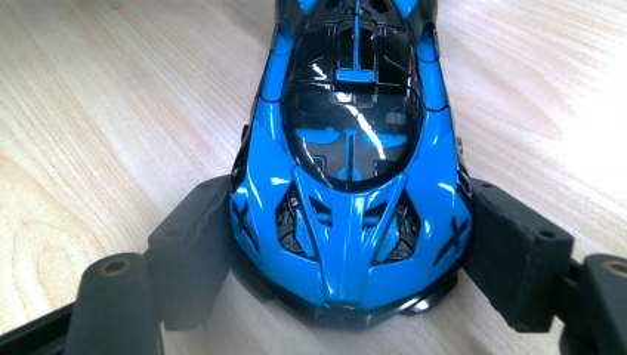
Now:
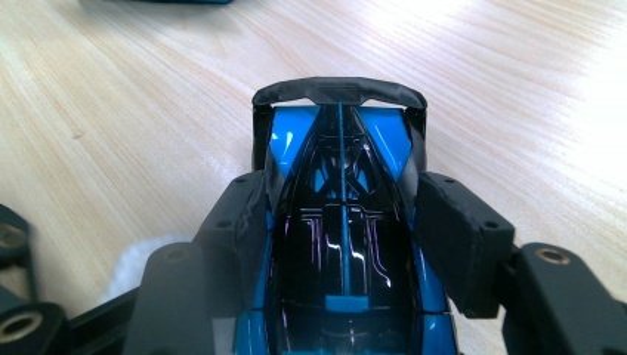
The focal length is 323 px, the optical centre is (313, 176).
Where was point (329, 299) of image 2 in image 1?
[339, 73]
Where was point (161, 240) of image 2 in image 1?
[190, 83]
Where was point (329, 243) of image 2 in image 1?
[341, 36]
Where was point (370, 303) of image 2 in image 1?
[377, 78]
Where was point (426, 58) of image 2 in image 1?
out of view
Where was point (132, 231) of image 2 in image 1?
[163, 76]
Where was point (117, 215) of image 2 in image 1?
[150, 64]
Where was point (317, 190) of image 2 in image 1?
[334, 12]
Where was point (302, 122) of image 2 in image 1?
out of view
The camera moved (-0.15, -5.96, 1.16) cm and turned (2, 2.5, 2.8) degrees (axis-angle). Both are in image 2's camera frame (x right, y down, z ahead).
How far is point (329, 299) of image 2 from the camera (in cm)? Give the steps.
Same point in image 1: (339, 73)
Lens distortion: small
With the camera's turn undone = (339, 73) rotated by (-2, -2.5, -2.8) degrees = (320, 85)
Disparity in y = 85 − 299 = -214 px
Pixels from centre = 85 − 176 = -91 px
Depth = (focal length × move down − pixels from centre × move ahead) ÷ disparity = (323 × (-5.96) − (-91) × 1.16) ÷ (-214) = (-1925.08 − (-105.56)) ÷ (-214) = -1819.52 ÷ (-214) = 8.5 cm
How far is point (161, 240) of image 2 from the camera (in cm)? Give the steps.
Same point in image 1: (190, 83)
Lens distortion: small
With the camera's turn undone = (190, 83) rotated by (-2, -2.5, -2.8) degrees = (171, 100)
Disparity in y = 100 − 240 = -140 px
Pixels from centre = 100 − 176 = -76 px
Depth = (focal length × move down − pixels from centre × move ahead) ÷ disparity = (323 × (-5.96) − (-76) × 1.16) ÷ (-140) = (-1925.08 − (-88.16)) ÷ (-140) = -1836.92 ÷ (-140) = 13.1 cm
